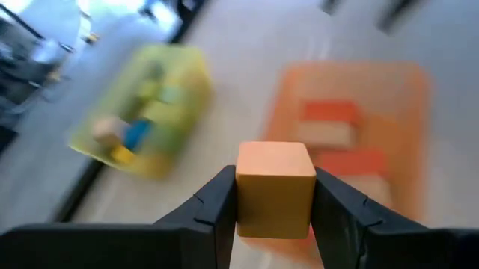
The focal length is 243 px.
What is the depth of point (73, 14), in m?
3.12
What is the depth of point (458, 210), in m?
0.20
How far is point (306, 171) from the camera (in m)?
0.09
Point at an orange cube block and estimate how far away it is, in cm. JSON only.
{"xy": [274, 187], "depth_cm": 8.8}
